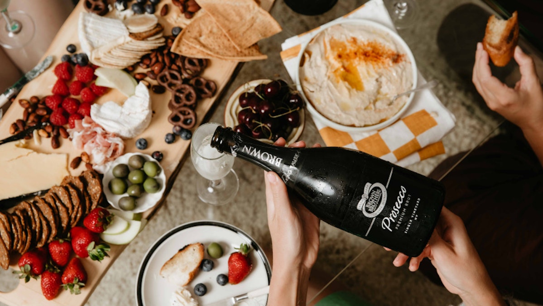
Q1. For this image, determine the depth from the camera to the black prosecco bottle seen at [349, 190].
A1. 59.5 centimeters from the camera.

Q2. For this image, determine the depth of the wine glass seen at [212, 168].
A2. 71.3 centimeters from the camera.

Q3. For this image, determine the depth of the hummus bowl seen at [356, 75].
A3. 79.3 centimeters from the camera.

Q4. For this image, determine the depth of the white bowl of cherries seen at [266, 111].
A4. 75.6 centimeters from the camera.

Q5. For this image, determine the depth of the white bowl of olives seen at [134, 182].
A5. 79.1 centimeters from the camera.

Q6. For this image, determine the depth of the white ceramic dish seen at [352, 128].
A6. 77.1 centimeters from the camera.

